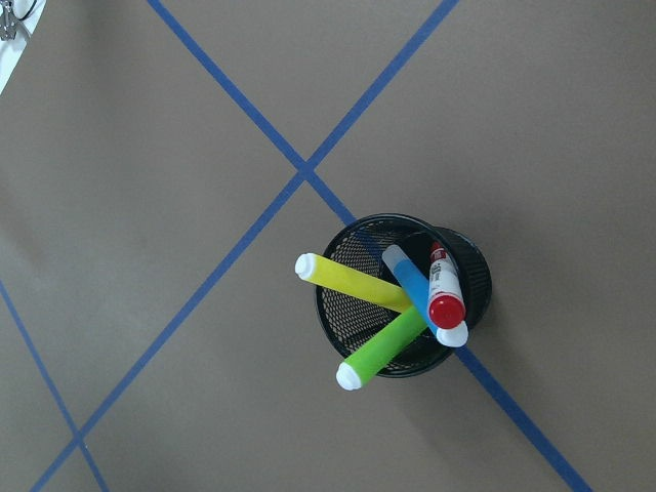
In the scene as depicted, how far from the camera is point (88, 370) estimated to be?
514 millimetres

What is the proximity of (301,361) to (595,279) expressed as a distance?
0.739 feet

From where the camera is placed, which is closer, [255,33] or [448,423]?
[448,423]

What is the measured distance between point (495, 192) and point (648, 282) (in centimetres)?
10.6

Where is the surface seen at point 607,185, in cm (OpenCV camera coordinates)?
(17.4, -3.7, 29.4)

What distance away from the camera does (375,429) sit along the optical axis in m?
0.362

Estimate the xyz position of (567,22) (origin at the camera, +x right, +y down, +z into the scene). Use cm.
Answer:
(15.5, -14.4, 30.5)

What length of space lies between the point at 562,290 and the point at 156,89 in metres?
0.408

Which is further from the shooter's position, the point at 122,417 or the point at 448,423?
the point at 122,417

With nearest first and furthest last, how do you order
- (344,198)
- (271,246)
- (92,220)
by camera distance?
(344,198)
(271,246)
(92,220)

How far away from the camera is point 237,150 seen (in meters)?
0.426

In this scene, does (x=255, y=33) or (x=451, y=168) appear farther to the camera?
(x=255, y=33)

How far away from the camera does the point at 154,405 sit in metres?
0.469

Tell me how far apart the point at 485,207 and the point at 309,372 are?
19.1 cm

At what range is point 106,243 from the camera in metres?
0.504

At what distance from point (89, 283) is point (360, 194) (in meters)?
0.330

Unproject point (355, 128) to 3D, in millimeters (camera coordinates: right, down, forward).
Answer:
(21, -91, 373)

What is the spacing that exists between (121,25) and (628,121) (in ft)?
1.569

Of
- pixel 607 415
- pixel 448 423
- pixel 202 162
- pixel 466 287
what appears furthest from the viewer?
pixel 202 162

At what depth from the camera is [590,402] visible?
29.6 cm

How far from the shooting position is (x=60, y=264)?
538 mm

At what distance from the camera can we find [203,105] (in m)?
0.444

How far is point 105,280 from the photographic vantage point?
1.654ft
